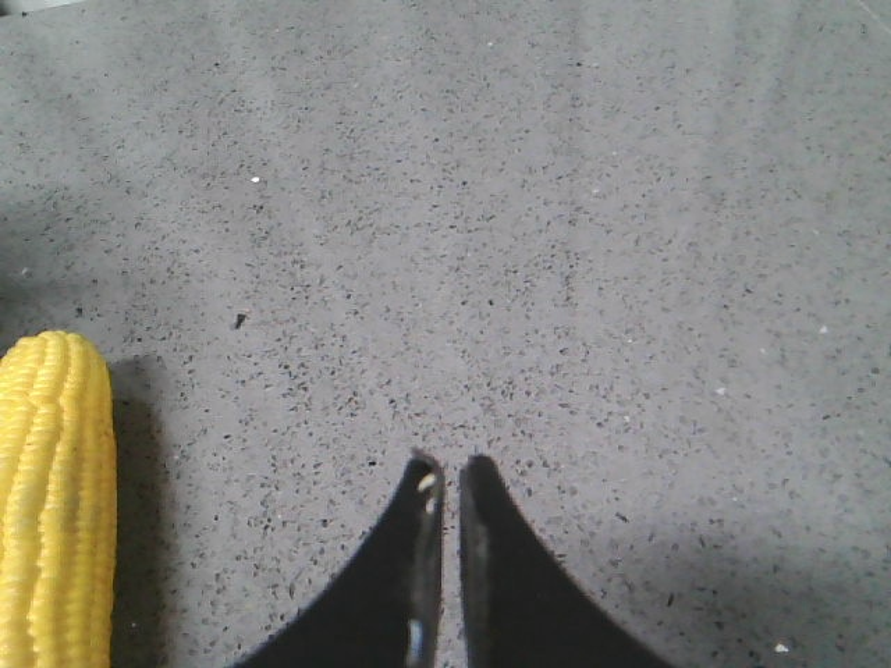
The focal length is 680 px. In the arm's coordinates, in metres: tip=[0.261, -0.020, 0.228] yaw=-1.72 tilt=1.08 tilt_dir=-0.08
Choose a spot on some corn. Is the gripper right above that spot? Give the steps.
Corn: pixel (56, 503)
Going straight down, the gripper lands: below the picture
Error right in the picture ~ -0.128 m
Error up in the picture ~ 0.043 m
Picture right, in the arm's axes = (cos(yaw), sin(yaw)) = (cos(-1.72), sin(-1.72)) = (-0.149, -0.989)
Picture up, in the arm's axes = (-sin(yaw), cos(yaw)) = (0.989, -0.149)
Move = error right * picture right + error up * picture up = -0.128 * (-0.149, -0.989) + 0.043 * (0.989, -0.149) = (0.062, 0.120) m
New position = tip + move = (0.261, -0.020) + (0.062, 0.120) = (0.323, 0.100) m
Distance to move = sqrt(0.062**2 + 0.120**2) = 0.135 m
Lined up (within 0.02 m)? 0.135 >= 0.02, so no
